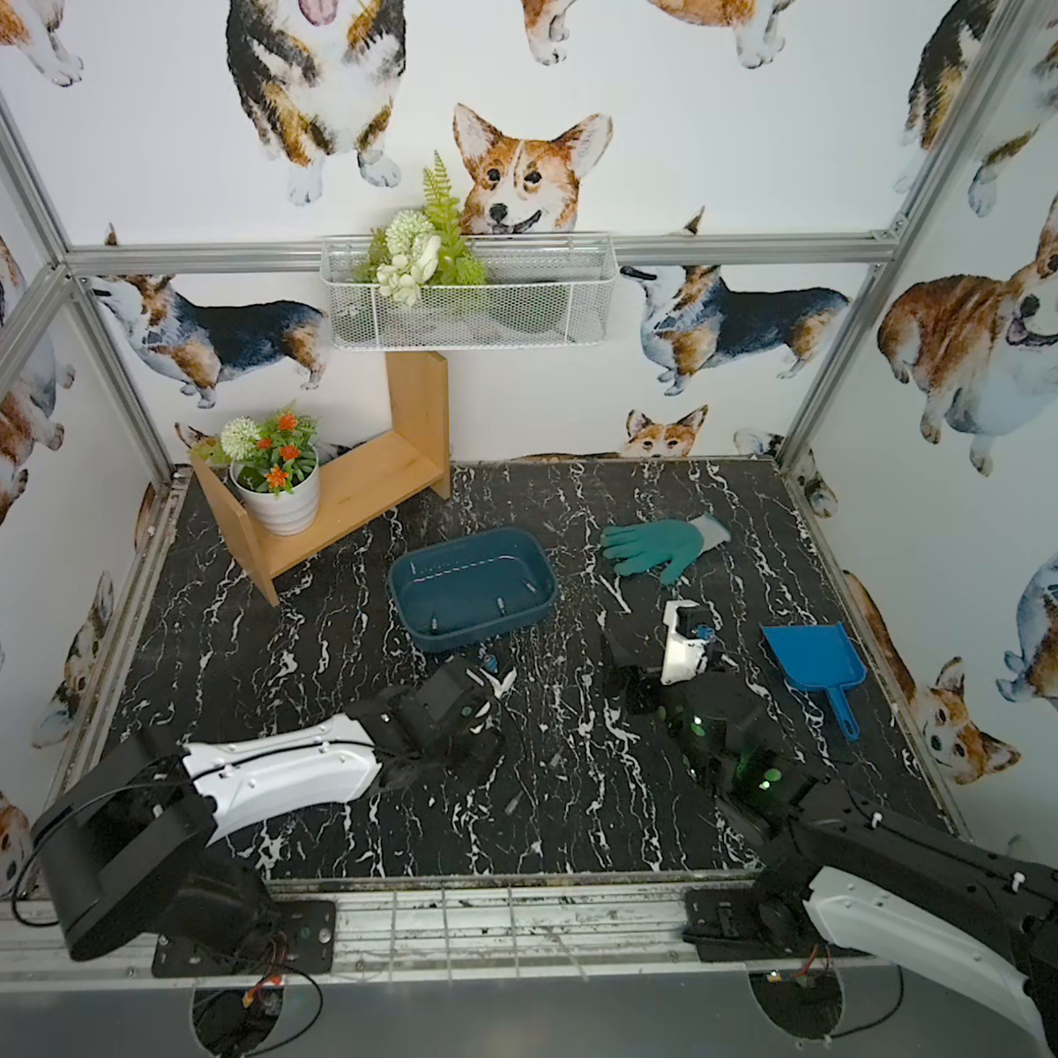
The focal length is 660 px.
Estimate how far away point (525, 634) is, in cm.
101.1
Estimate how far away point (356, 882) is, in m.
0.805
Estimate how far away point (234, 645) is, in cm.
100.7
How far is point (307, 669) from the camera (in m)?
0.978
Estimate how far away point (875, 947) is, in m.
0.590
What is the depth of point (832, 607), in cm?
104.3
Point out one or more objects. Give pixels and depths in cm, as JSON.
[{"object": "teal plastic storage box", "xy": [447, 591], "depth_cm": 107.6}, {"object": "white pot orange flowers", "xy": [274, 470], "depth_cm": 94.3}, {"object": "blue plastic dustpan", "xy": [823, 655], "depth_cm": 97.4}, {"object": "green work glove", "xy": [676, 545], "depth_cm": 110.4}]
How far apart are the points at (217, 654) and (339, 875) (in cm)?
37.3
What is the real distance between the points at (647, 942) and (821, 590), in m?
0.609
